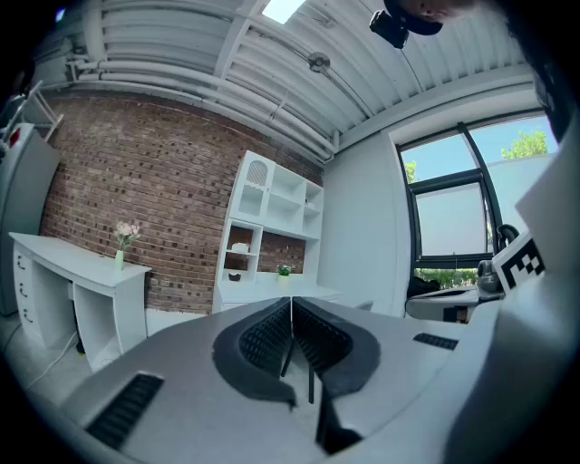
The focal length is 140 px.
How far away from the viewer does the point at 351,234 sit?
59.29 inches

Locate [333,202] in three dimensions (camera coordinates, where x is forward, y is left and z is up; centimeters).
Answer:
(181.3, -60.3, 39.9)

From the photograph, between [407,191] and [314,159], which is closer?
[407,191]

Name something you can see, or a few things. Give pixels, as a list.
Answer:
- big windows (453,217)

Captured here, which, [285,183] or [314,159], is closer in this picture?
[285,183]

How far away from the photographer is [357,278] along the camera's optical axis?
1330 mm

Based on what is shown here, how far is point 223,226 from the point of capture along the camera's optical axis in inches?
48.53

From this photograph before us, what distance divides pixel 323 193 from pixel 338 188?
1.115 ft

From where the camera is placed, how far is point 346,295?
4.513ft

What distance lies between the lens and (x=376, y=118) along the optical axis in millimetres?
1280

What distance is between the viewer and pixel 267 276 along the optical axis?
1.359 metres

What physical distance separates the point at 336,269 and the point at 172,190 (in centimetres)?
190.5

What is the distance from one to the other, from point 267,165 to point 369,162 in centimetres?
122.8

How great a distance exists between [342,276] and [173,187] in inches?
77.01

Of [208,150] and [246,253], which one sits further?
[208,150]

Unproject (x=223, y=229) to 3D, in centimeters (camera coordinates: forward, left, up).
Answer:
(114.4, 59.1, 1.6)

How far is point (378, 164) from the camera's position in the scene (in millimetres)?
1346

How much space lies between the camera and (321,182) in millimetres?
2083
